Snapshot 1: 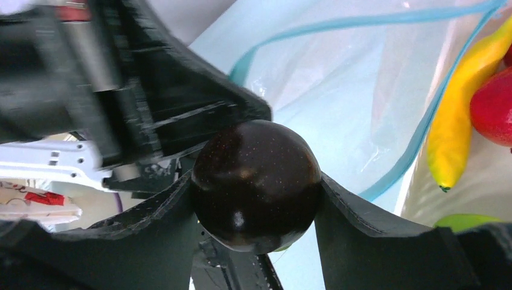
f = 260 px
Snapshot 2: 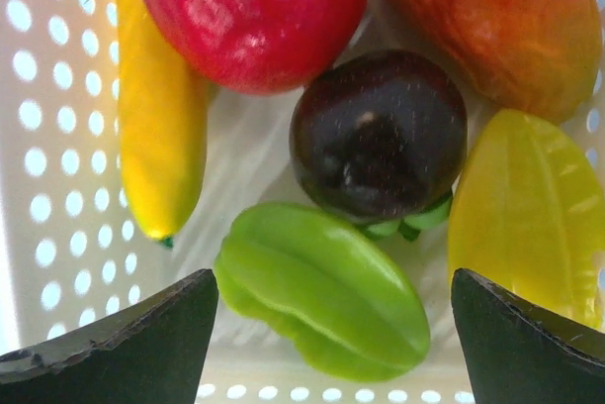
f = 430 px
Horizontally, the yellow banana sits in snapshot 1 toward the right.
